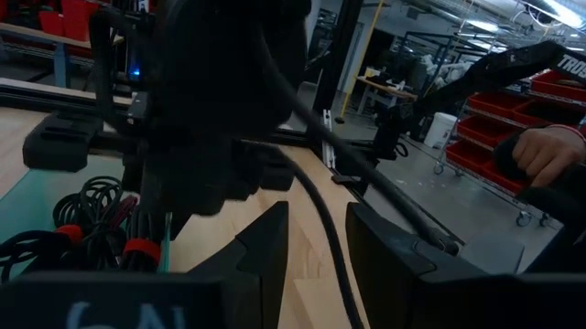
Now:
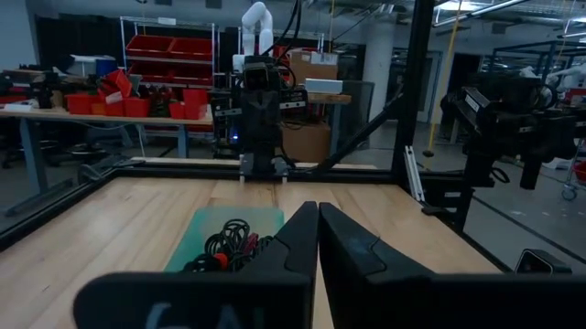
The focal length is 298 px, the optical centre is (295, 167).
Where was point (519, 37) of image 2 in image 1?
[427, 25]
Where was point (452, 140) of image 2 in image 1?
[359, 111]
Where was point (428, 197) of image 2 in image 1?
[337, 165]
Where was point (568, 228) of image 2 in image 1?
[433, 197]
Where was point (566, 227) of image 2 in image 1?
[432, 196]
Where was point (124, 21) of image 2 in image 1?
out of view
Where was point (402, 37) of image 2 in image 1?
[331, 1]
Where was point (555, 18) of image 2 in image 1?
[455, 16]
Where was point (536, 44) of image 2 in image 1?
[438, 35]
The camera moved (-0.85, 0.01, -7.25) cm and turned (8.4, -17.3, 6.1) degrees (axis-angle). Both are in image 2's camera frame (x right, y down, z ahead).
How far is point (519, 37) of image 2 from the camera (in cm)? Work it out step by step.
Match in image 1: (427, 25)
Lens distortion: small
Corrected for the turn = (427, 25) rotated by (-8.4, 17.3, -6.1) degrees = (524, 34)
Shift in x = 524 - 519 = 5 px, too small to triangulate
Depth by eye ≈ 446.8 cm
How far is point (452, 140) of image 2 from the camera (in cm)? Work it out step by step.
Match in image 1: (359, 111)
Lens distortion: small
Corrected for the turn = (359, 111) rotated by (-8.4, 17.3, -6.1) degrees = (456, 139)
Shift in x = 456 - 452 = 4 px, too small to triangulate
Depth by eye ≈ 430.9 cm
